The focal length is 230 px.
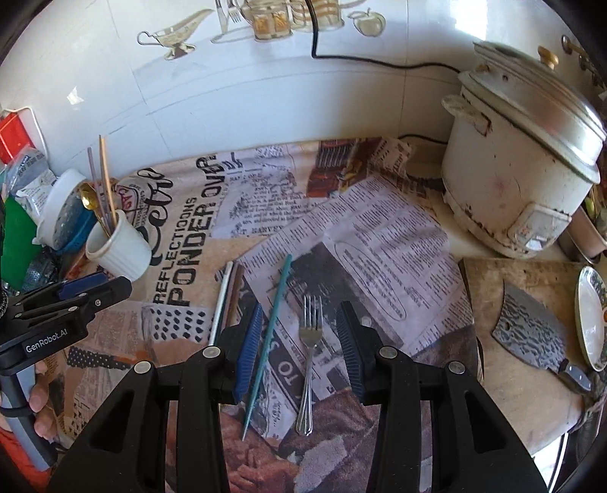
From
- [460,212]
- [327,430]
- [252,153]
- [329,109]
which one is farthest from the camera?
[252,153]

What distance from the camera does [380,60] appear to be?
24.8 centimetres

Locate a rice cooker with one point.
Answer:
[520, 171]

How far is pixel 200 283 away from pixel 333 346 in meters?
0.195

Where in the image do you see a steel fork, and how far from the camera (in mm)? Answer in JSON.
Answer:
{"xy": [309, 360], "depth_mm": 233}

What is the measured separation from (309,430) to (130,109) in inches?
22.01

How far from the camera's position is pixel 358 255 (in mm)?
297

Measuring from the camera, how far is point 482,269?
24.0 centimetres

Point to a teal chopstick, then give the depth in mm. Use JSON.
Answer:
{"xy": [268, 338], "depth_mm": 248}

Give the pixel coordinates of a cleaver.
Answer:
[531, 334]

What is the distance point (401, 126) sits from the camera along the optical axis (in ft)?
1.119

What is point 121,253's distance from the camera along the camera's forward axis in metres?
0.272

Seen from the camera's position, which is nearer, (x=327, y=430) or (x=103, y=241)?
(x=327, y=430)

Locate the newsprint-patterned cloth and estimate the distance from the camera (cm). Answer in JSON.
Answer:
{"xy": [182, 288], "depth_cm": 30.2}

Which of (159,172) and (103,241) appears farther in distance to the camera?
(159,172)

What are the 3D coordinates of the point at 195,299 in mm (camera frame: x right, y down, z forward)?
(-137, 66, 290)

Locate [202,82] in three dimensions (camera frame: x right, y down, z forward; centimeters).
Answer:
(-15.0, -26.8, 28.0)

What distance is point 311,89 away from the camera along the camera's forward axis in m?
0.301

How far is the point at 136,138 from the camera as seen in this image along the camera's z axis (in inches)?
13.64

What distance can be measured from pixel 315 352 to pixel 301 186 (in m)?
0.260

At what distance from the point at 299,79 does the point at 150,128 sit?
11.23 inches

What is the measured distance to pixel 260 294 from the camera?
0.931ft
